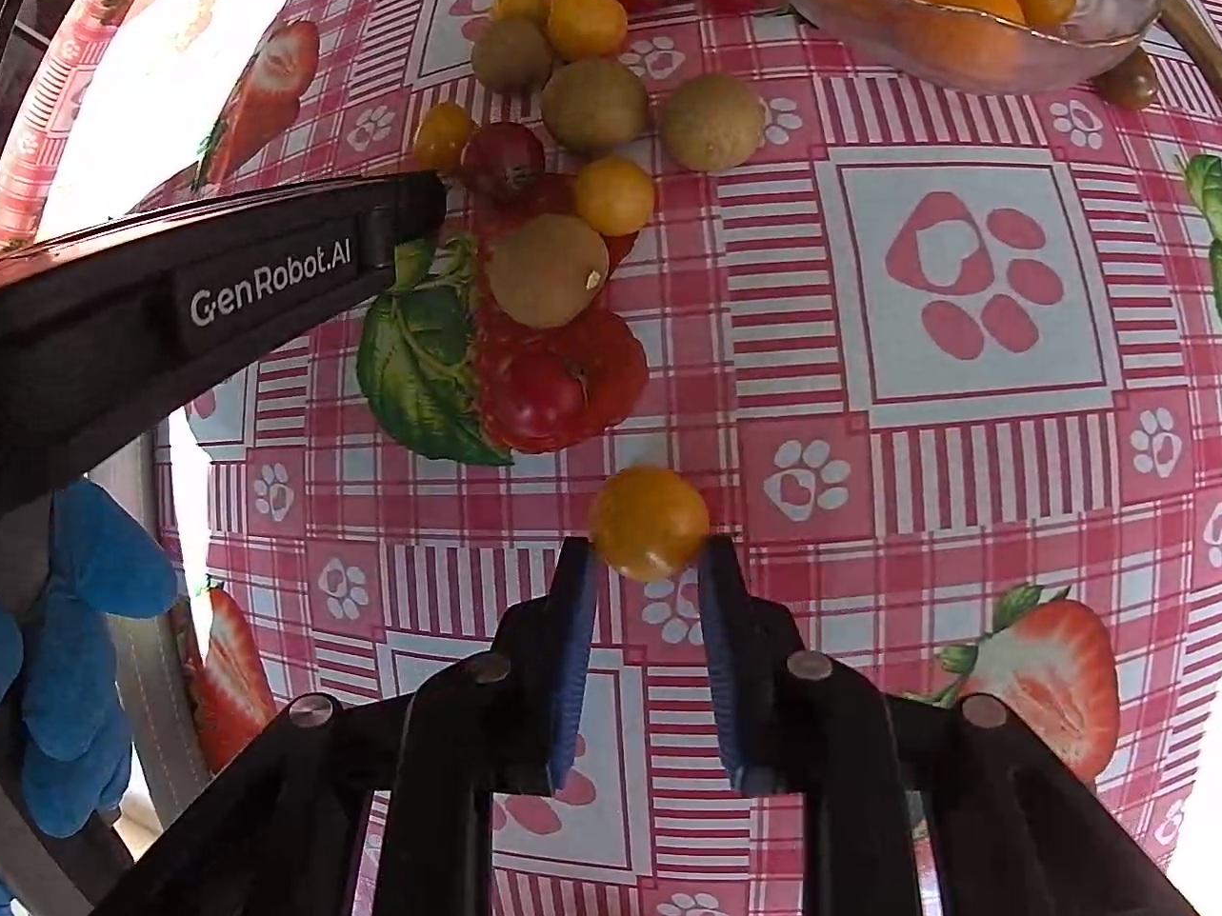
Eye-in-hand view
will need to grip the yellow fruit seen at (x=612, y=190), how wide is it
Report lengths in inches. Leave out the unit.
0.8

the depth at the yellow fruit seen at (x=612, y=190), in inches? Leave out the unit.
5.1

